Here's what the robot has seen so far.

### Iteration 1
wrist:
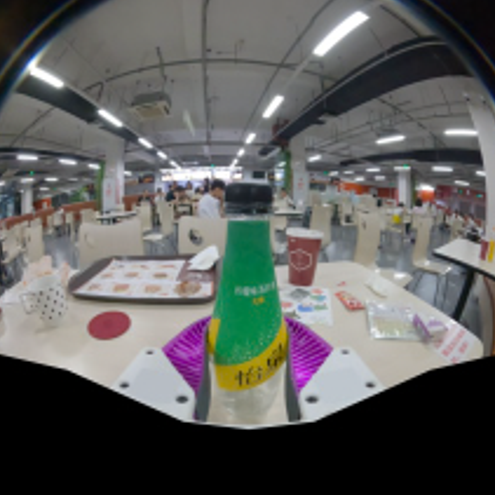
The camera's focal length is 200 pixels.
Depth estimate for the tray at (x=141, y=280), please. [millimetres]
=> I'd say 454 mm.
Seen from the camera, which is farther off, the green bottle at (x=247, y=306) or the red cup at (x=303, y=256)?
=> My answer is the red cup.
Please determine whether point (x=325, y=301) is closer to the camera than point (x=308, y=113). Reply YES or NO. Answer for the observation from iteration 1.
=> YES.

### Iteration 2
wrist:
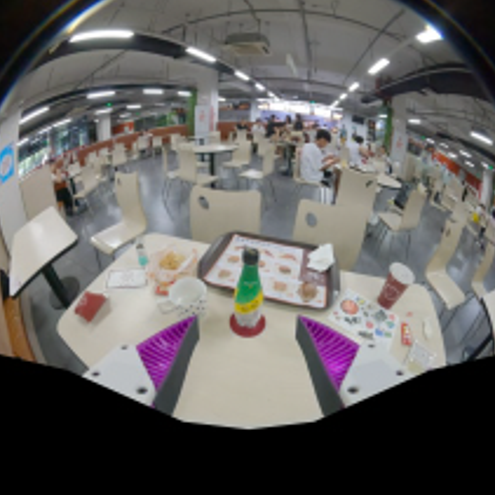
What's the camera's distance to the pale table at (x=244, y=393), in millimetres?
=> Somewhere near 333 mm.
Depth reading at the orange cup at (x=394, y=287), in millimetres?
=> 442 mm.
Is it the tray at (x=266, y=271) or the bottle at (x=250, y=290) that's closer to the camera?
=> The bottle is closer.
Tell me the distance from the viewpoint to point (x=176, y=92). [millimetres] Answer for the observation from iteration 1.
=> Around 3203 mm.
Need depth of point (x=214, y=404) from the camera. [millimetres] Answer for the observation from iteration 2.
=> It's about 308 mm away.
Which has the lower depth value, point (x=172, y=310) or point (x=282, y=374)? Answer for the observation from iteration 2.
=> Point (x=282, y=374) is nearer.
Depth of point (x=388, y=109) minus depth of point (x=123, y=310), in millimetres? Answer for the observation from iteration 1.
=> Point (x=388, y=109) sits 2455 mm further back.
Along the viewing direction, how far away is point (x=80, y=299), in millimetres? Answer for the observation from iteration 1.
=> Point (x=80, y=299) sits about 337 mm away.
